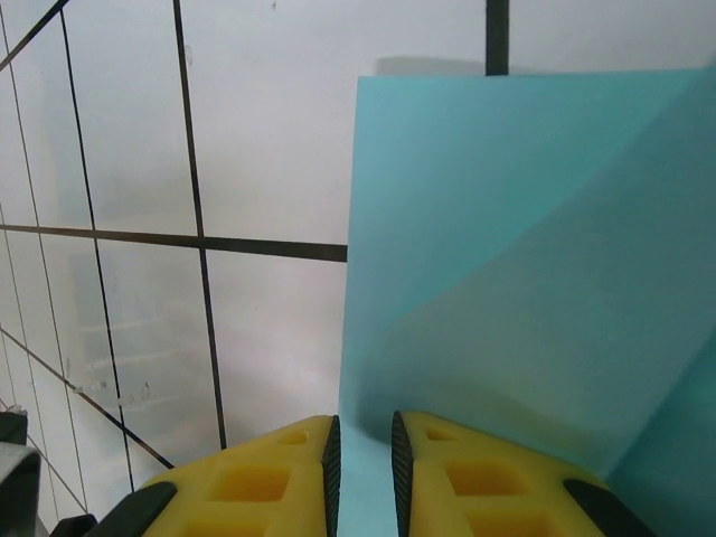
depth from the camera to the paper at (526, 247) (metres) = 0.073
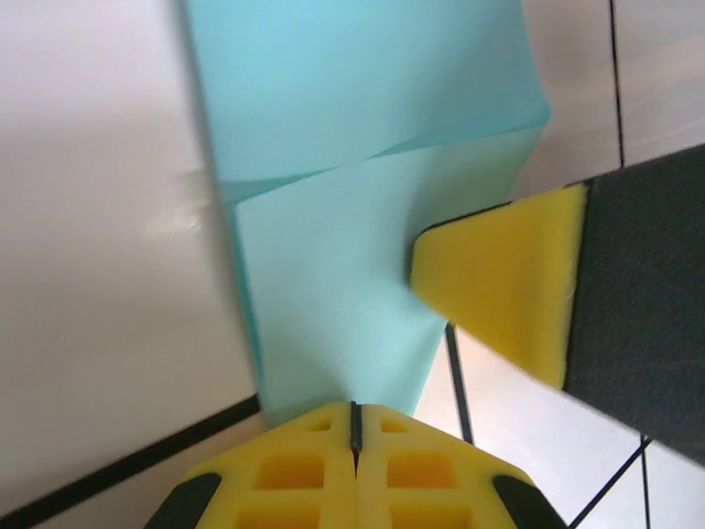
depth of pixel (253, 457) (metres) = 0.069
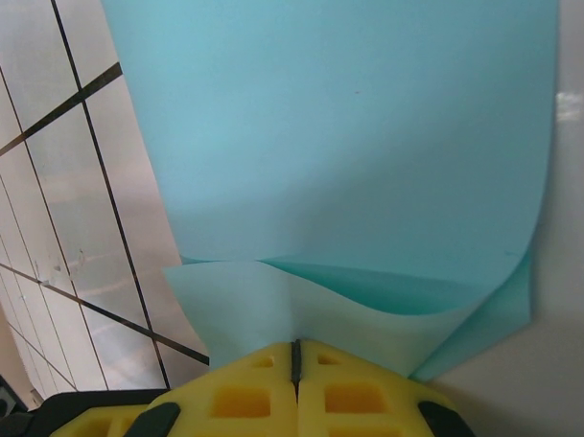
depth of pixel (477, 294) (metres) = 0.060
